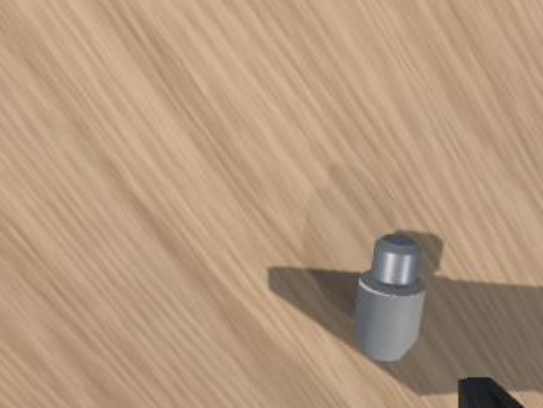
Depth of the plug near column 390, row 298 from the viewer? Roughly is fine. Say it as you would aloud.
Nine inches.

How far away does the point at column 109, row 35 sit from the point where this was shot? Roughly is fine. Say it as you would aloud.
Nine inches.

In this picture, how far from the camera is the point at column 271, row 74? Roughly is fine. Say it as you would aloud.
Nine inches.

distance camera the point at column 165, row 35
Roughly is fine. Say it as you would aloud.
Nine inches.

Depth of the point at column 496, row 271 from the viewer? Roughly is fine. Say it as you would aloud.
Ten inches.

